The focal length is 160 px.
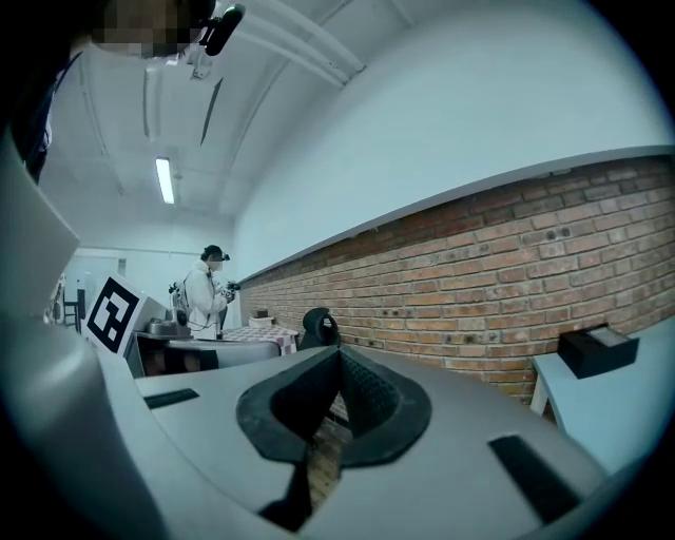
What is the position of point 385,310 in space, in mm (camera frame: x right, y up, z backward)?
(231, -221, -816)

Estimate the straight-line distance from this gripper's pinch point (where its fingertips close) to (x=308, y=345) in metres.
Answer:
0.942

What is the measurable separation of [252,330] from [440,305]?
165.1 cm

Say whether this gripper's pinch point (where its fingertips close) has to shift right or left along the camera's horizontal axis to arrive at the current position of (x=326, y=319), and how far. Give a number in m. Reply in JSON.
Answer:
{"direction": "left", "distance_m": 0.089}

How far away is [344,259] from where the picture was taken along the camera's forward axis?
103.7 cm

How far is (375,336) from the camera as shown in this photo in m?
0.844

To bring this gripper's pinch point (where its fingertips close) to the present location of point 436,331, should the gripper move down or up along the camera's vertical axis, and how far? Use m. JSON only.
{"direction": "down", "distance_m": 0.229}

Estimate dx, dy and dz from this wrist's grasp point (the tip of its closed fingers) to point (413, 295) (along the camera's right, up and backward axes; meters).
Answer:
(0.349, -0.075, -0.607)

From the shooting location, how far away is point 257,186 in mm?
2143

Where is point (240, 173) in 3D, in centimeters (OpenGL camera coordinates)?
(-168.0, 159.3, -216.6)

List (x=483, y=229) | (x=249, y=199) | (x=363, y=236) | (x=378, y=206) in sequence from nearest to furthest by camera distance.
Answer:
(x=483, y=229)
(x=378, y=206)
(x=363, y=236)
(x=249, y=199)

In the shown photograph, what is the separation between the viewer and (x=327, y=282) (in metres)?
1.146

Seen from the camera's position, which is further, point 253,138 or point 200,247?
point 200,247

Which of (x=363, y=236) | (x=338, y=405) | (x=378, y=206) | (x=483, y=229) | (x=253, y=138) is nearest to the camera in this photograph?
(x=483, y=229)

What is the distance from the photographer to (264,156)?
6.370 feet

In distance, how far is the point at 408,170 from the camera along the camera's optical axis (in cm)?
59.8

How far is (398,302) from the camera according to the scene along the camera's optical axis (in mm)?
768

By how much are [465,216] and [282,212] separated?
56.55 inches

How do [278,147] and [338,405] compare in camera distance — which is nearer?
[338,405]

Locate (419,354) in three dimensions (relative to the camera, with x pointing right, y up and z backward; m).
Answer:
(0.371, -0.413, -0.669)

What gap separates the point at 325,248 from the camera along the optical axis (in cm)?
117.4

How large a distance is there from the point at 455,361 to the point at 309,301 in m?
1.071

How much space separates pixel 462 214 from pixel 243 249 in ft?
9.686

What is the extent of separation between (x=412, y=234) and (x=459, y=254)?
0.766 ft

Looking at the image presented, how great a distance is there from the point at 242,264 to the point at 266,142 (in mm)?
1972

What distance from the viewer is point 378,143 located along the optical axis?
0.699 metres

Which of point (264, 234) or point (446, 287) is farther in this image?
point (264, 234)
